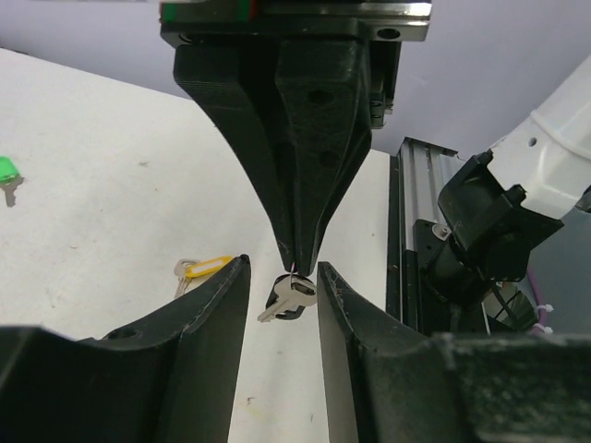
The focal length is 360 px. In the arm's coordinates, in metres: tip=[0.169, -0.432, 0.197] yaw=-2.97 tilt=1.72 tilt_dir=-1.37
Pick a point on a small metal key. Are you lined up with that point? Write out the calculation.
Small metal key: at (294, 291)
Spot straight below the gripper: (281, 267)
Error right in the image ~ 0.011 m
Error up in the image ~ 0.018 m, ignoring height (the point only appears below the landing spot because of the viewpoint)
Image right, in the arm's axes = (cos(yaw), sin(yaw)) = (cos(-2.97), sin(-2.97)) = (-0.985, -0.171)
Image up, in the arm's axes = (-sin(yaw), cos(yaw)) = (0.171, -0.985)
Move = error right * image right + error up * image up = 0.011 * (-0.985, -0.171) + 0.018 * (0.171, -0.985) = (-0.008, -0.020) m
Target = tip + move = (0.169, -0.432) + (-0.008, -0.020) = (0.161, -0.452) m
Length of the move = sqrt((-0.008)**2 + (-0.020)**2) = 0.022 m
Lined up (within 0.02 m)? 0.022 >= 0.02, so no
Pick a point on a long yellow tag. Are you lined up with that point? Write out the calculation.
Long yellow tag: at (208, 267)
Spot straight below the gripper: (281, 267)
Error right in the image ~ -0.050 m
Error up in the image ~ 0.131 m
Image right, in the arm's axes = (cos(yaw), sin(yaw)) = (cos(-2.97), sin(-2.97)) = (-0.985, -0.171)
Image up, in the arm's axes = (-sin(yaw), cos(yaw)) = (0.171, -0.985)
Move = error right * image right + error up * image up = -0.050 * (-0.985, -0.171) + 0.131 * (0.171, -0.985) = (0.072, -0.120) m
Target = tip + move = (0.169, -0.432) + (0.072, -0.120) = (0.241, -0.552) m
Length of the move = sqrt(0.072**2 + (-0.120)**2) = 0.140 m
Lined up (within 0.02 m)? 0.140 >= 0.02, so no
